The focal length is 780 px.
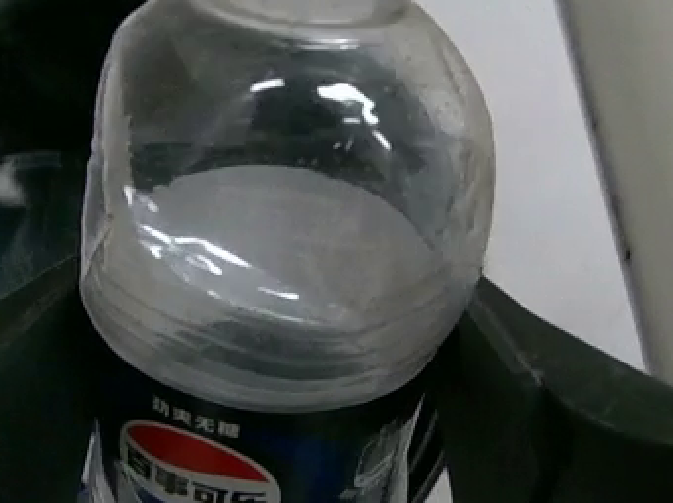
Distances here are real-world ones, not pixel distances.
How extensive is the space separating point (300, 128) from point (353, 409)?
0.035 m

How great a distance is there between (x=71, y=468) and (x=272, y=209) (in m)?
0.052

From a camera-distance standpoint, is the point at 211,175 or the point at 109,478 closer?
the point at 211,175

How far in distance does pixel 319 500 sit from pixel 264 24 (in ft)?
0.206

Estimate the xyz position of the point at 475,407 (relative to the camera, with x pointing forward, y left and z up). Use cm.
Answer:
(9.7, -1.7, -1.9)

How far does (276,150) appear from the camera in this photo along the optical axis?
95mm

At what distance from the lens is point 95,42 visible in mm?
299

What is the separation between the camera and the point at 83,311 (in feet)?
0.381

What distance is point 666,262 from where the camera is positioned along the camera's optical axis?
33.06 inches

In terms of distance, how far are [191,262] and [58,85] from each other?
25.6 centimetres

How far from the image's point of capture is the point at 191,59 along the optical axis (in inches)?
3.76

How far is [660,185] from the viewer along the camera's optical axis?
82.3cm

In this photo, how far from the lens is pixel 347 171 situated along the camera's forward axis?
97 mm

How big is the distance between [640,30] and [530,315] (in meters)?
0.789

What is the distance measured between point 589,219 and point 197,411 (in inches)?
29.45

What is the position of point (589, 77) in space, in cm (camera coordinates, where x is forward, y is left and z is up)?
(85.3, -27.9, 19.3)

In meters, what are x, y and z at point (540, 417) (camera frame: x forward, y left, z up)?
(0.073, -0.018, -0.015)

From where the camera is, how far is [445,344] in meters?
0.112

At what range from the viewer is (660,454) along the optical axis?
0.153 feet
